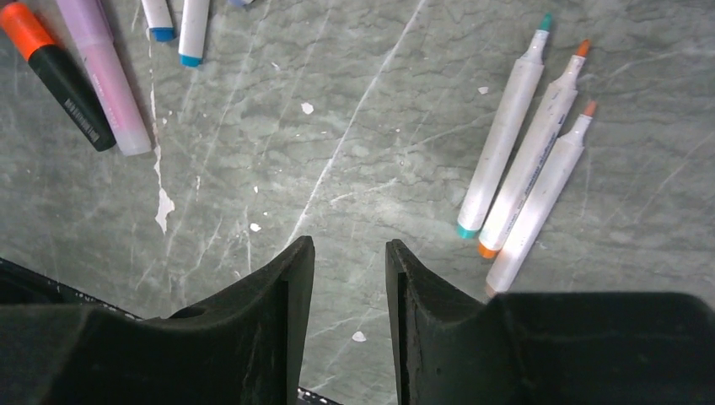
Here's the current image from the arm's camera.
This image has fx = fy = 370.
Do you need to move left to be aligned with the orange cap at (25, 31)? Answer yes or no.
Yes
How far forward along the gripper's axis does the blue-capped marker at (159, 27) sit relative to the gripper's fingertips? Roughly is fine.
The blue-capped marker at (159, 27) is 137 mm ahead.
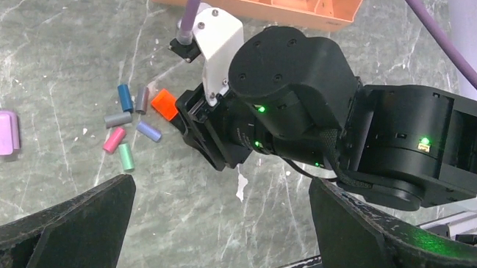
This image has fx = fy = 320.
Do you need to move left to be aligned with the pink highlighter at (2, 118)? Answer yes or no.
Yes
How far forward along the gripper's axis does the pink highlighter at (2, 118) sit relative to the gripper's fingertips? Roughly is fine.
The pink highlighter at (2, 118) is 131 mm ahead.
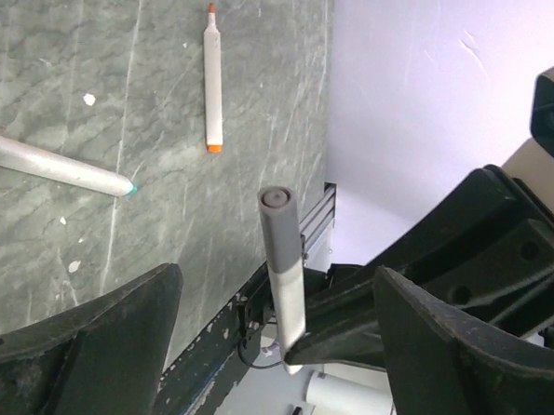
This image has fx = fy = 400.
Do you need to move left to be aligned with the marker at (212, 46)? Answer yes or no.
Yes
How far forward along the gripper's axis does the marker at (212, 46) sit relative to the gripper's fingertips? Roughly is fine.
The marker at (212, 46) is 222 mm ahead.
